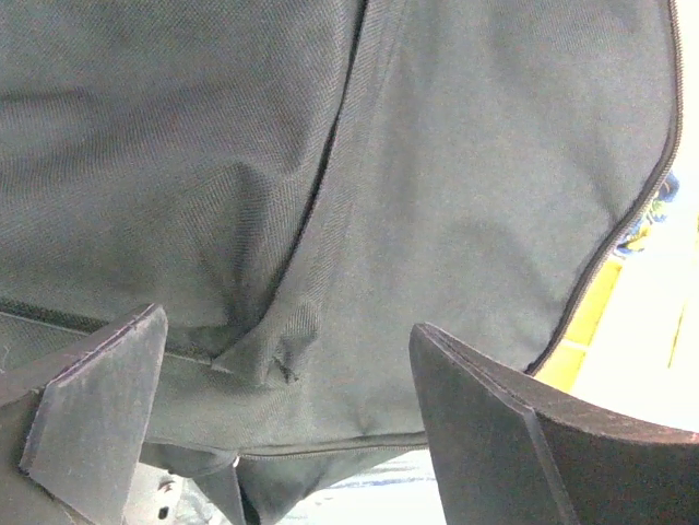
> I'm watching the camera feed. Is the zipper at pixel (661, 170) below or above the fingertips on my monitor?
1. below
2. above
2
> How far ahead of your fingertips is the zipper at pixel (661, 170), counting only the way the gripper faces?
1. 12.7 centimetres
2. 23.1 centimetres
1
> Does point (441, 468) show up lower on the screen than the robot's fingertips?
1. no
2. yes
2
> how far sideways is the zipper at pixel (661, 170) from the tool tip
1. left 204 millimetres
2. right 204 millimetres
2
